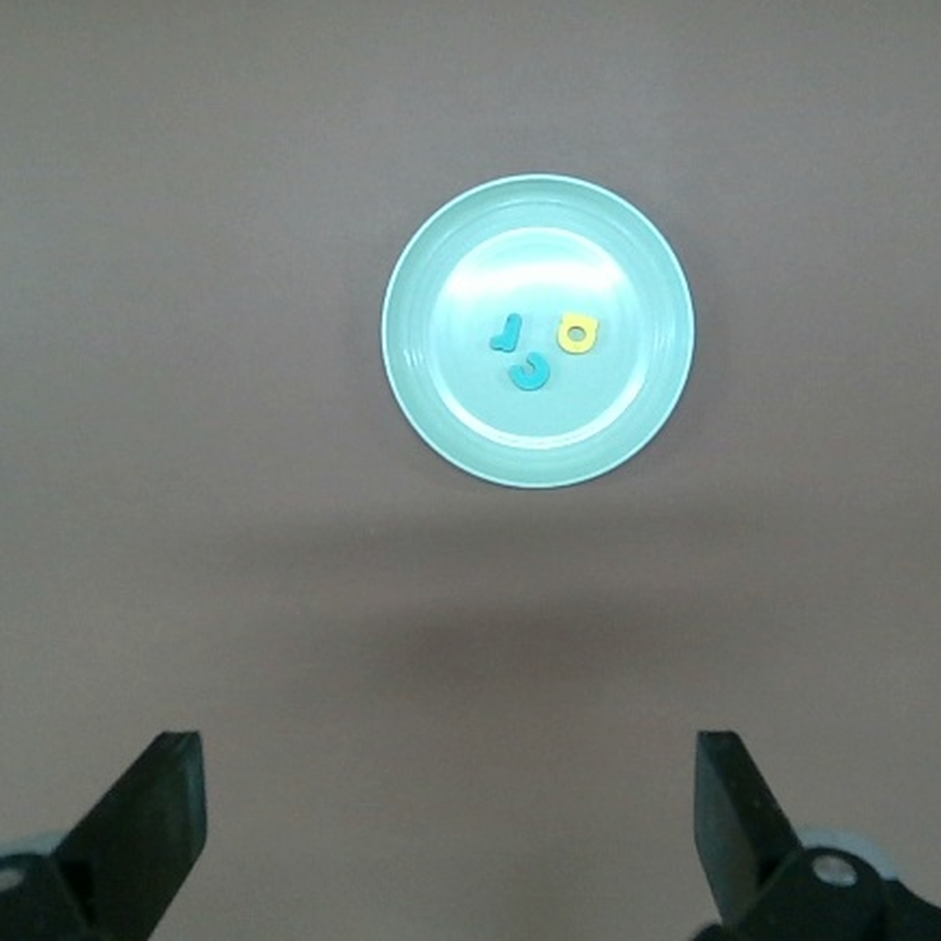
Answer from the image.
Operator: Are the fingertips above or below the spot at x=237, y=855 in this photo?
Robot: above
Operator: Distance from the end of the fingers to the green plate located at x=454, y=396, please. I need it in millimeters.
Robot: 397mm
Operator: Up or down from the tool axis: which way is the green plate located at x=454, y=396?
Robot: up
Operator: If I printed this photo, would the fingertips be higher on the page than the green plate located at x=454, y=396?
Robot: no
